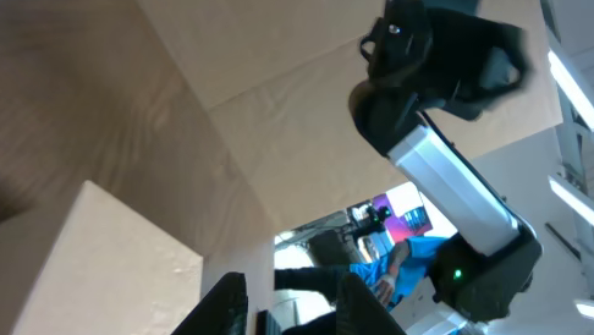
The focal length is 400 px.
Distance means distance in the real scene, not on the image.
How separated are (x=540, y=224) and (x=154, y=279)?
4.975m

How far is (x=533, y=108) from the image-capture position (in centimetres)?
94.7

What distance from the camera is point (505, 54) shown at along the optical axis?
0.928ft

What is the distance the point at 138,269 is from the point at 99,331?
0.067m

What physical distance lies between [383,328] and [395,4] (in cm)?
26.9

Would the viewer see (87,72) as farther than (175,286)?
Yes

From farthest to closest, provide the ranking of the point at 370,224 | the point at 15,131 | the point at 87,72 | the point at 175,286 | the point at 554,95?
1. the point at 370,224
2. the point at 554,95
3. the point at 87,72
4. the point at 15,131
5. the point at 175,286

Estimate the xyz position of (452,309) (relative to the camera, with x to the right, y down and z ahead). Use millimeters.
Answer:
(185, 169, 482)

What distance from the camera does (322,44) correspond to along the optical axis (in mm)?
873

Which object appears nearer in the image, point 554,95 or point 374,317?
point 374,317

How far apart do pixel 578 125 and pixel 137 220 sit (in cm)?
402.0

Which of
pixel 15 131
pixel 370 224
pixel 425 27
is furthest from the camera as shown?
pixel 370 224

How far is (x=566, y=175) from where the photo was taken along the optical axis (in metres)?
3.994

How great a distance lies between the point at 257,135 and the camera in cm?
97.7

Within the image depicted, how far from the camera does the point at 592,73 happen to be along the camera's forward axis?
3025 mm

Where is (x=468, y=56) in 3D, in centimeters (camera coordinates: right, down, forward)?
(13.4, -8.6, 30.8)

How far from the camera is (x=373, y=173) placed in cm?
102.8

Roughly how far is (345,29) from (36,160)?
65.6cm

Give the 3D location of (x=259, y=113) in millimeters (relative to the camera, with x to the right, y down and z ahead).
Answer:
(-90, -131, 950)

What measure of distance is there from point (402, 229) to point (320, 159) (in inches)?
87.94

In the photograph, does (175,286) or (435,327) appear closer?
(175,286)

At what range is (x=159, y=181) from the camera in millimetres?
626

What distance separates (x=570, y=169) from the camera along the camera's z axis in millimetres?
3817
